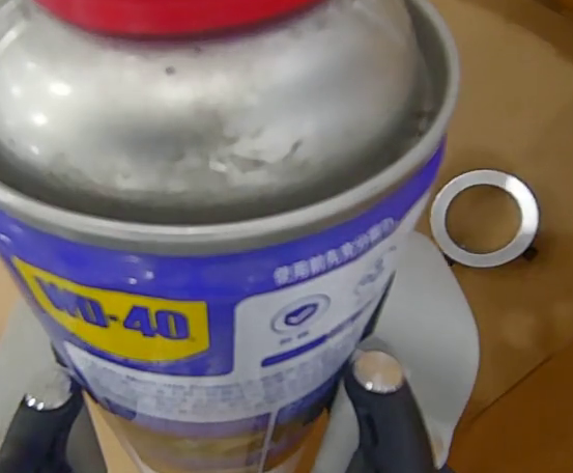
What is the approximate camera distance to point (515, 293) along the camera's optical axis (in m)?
0.277

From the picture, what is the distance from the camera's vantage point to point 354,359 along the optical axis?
9.0cm

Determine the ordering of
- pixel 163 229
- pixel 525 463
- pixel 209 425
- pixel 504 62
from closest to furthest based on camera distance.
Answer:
pixel 163 229
pixel 209 425
pixel 525 463
pixel 504 62

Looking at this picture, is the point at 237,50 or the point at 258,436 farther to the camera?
the point at 258,436

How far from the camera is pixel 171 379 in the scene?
0.066 metres

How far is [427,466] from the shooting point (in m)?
0.075

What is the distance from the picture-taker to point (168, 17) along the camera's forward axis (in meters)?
0.046

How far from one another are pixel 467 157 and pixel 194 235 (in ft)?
0.855

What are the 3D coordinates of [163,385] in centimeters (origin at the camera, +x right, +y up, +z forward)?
(-1.8, -2.1, 6.7)

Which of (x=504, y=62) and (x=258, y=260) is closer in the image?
(x=258, y=260)

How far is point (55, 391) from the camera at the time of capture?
84mm

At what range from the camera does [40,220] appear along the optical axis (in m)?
0.046

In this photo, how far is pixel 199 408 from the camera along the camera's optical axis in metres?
0.073

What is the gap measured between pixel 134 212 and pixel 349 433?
0.190ft

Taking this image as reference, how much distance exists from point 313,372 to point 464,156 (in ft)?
0.762

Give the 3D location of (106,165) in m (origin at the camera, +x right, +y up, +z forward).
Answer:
(-0.018, 0.007, 0.048)

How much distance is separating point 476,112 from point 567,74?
4.4 centimetres

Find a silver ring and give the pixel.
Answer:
(485, 216)
